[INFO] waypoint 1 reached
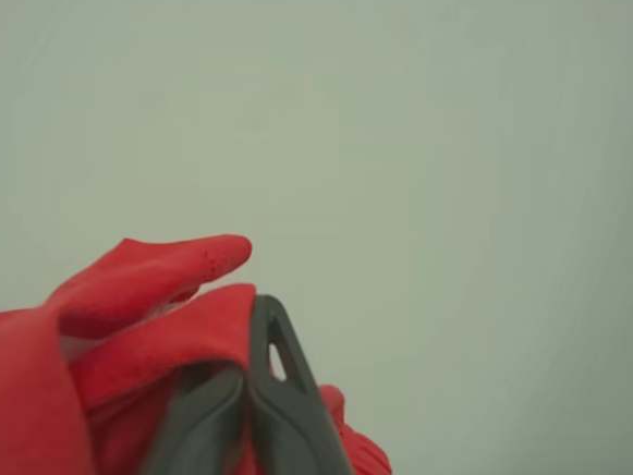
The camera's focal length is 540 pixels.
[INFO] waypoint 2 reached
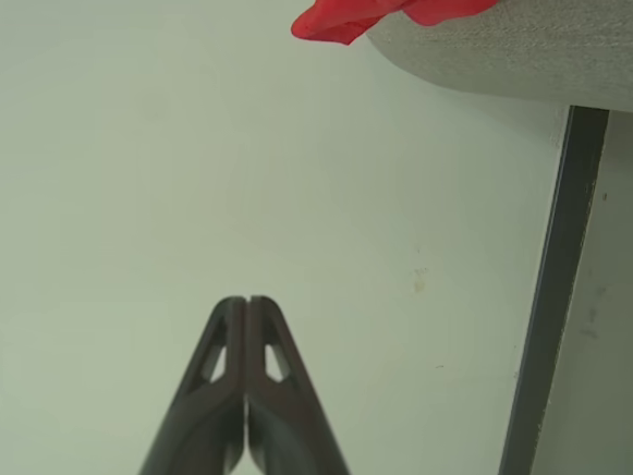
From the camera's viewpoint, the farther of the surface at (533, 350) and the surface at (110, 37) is the surface at (533, 350).
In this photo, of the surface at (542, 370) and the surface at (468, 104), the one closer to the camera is the surface at (468, 104).
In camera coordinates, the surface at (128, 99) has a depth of 527 mm.
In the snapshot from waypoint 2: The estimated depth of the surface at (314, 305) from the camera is 645 mm.
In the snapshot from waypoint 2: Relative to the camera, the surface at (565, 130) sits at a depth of 633 mm.
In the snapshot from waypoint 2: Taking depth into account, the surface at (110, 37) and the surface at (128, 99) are 56 mm apart.
